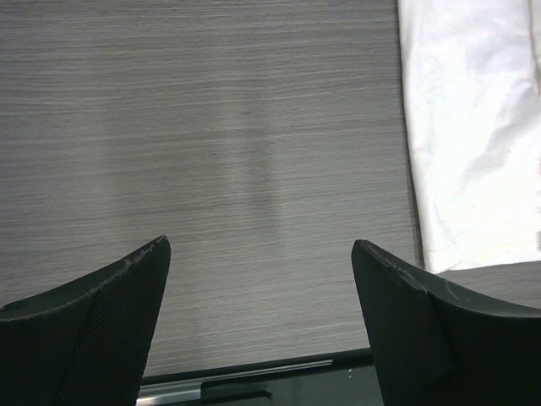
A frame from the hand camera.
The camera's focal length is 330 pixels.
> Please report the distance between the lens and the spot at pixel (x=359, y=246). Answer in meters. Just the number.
0.139
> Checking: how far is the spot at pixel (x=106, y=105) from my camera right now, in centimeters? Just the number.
29.8
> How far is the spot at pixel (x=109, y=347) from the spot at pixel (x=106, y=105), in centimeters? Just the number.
26.7
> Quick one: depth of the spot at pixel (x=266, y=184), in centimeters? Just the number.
32.0
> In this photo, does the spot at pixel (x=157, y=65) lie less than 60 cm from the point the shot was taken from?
yep
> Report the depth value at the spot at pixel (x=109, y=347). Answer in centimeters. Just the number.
9.0
